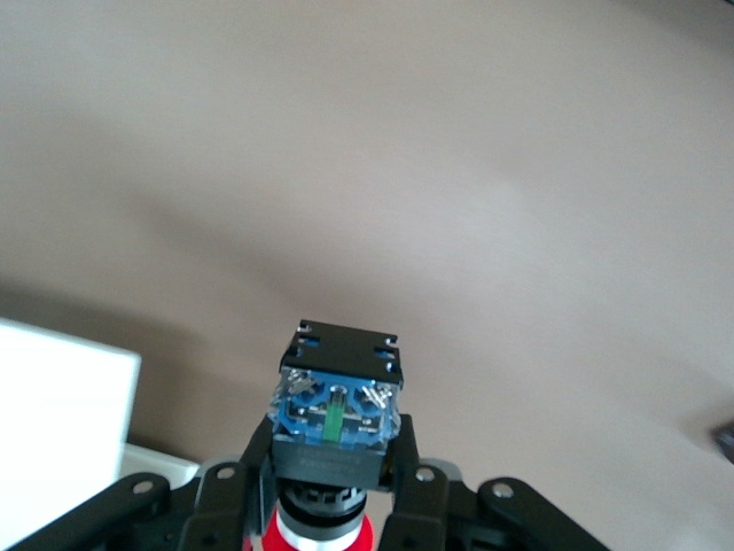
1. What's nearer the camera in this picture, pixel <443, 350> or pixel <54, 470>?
Pixel <54, 470>
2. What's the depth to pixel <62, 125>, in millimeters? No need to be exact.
About 395mm
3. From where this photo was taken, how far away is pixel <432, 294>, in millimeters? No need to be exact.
About 382mm
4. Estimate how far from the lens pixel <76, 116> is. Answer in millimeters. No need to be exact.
About 394mm
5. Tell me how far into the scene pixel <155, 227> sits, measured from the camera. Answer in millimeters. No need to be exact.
About 396mm
